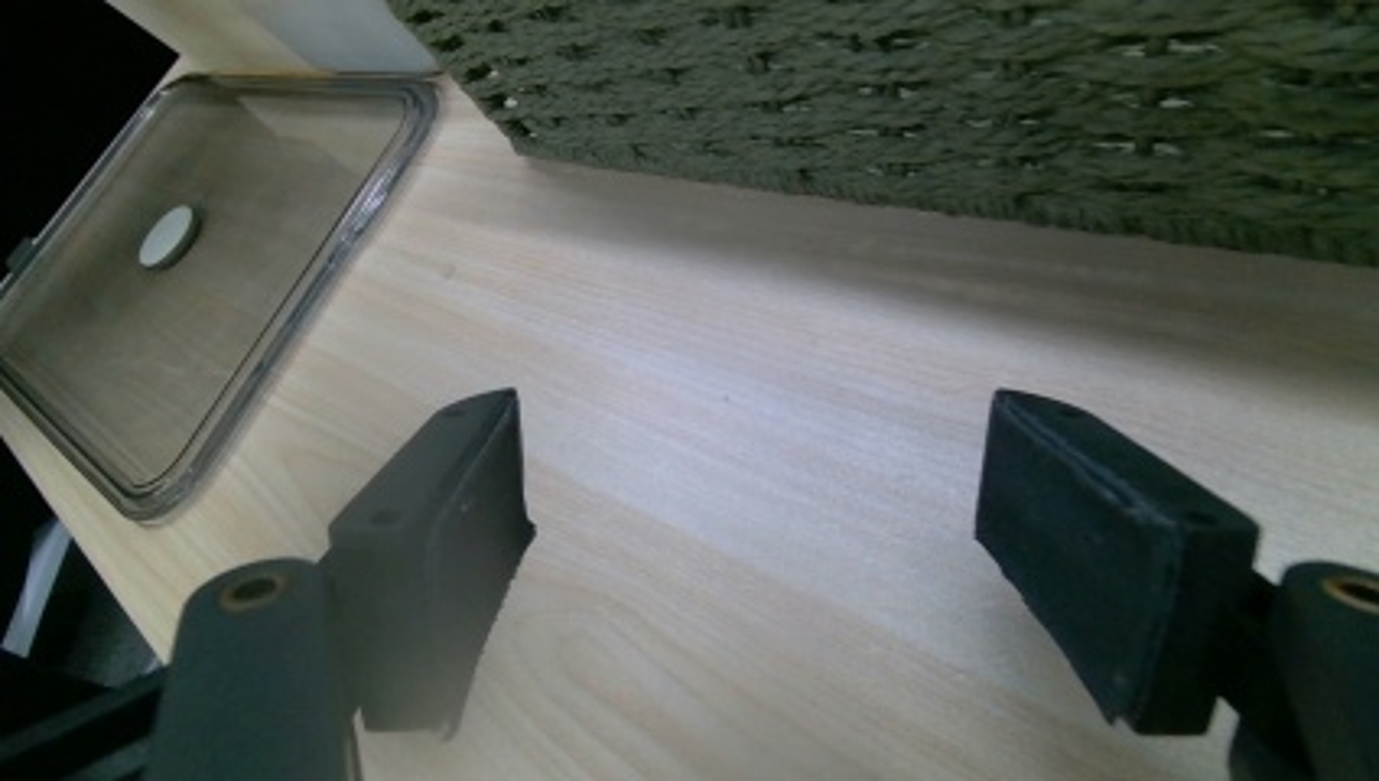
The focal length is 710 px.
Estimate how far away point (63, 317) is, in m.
0.368
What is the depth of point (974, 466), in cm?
13.6
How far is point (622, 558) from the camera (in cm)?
16.2
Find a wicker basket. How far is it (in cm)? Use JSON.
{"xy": [1156, 118], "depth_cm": 11.4}
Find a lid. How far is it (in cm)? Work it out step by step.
Position in the image: (164, 284)
Opposite edges: (58, 446), (300, 79)
Span in pixels = sqrt((300 - 58)**2 + (446 - 79)**2) = 440 px
Actual span ~ 20.5 cm
Depth = focal length * actual span / span in pixels = 710 * 20.5 / 440 = 33.1 cm
